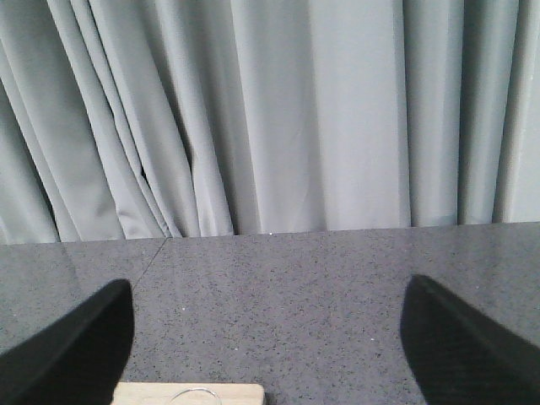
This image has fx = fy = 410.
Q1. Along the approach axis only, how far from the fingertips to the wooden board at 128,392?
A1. around 22.2 centimetres

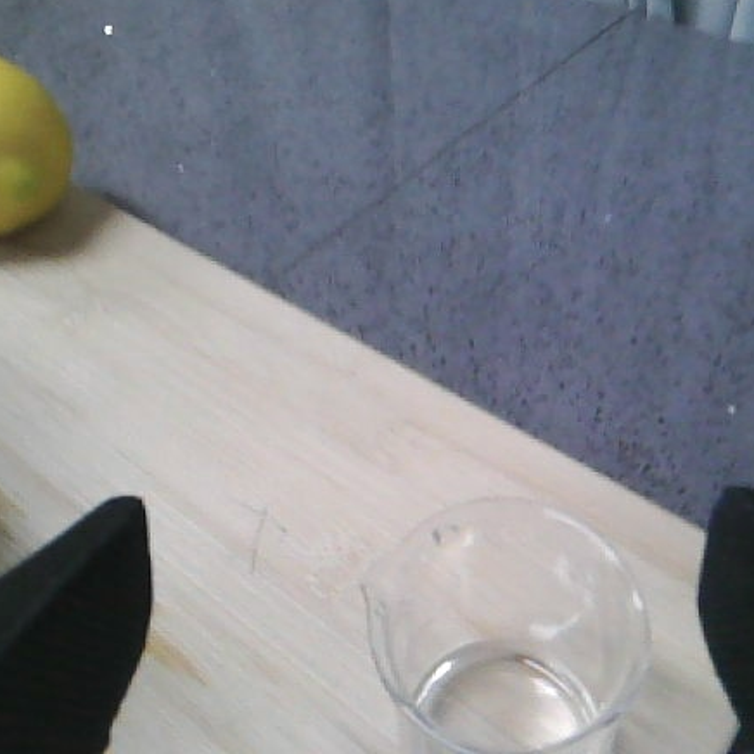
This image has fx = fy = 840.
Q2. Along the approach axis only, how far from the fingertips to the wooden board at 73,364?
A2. around 16.3 centimetres

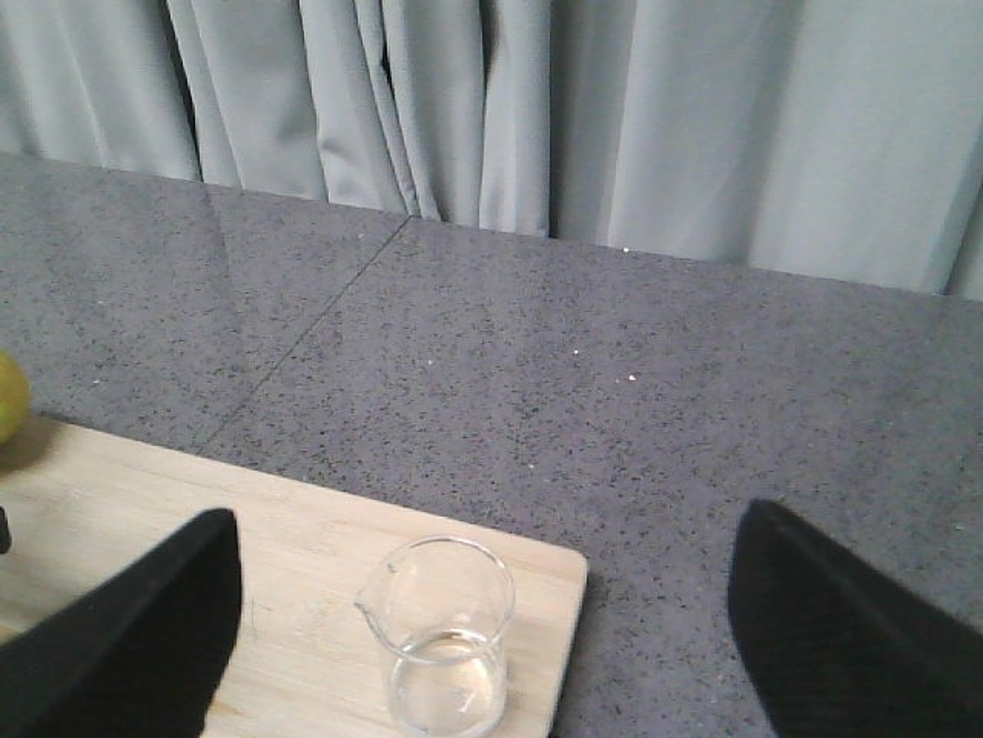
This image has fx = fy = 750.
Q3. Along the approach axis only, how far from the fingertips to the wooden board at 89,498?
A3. around 21.5 centimetres

